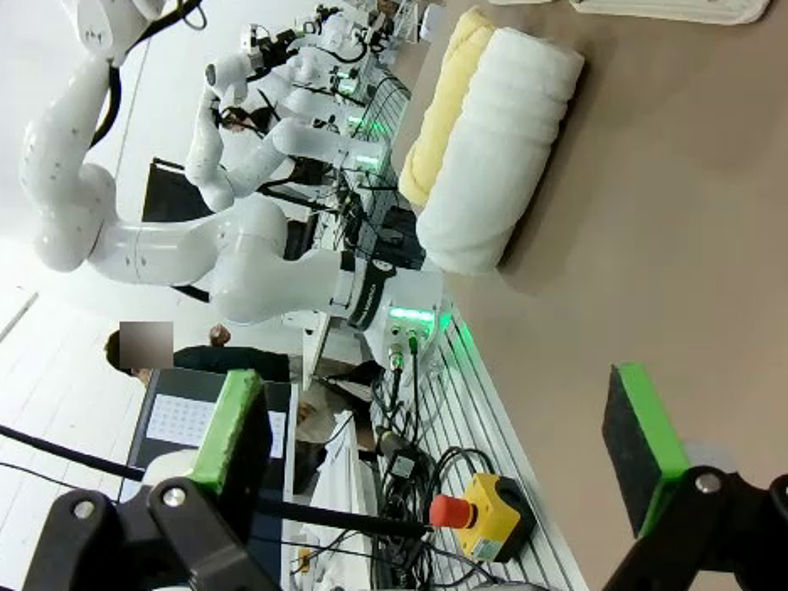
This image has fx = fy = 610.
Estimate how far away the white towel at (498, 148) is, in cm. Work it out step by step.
Real size ≈ 20.5 cm
Edge pixels: (451, 270), (540, 41)
Size in the image = √((540 − 451)² + (270 − 41)²) = 246 px
Distance = focal length × real size ÷ size in the image = 610 × 20.5 ÷ 246 = 50.8 cm
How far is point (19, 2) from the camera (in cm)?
376.1
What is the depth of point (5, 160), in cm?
407.2
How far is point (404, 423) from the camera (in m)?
1.054
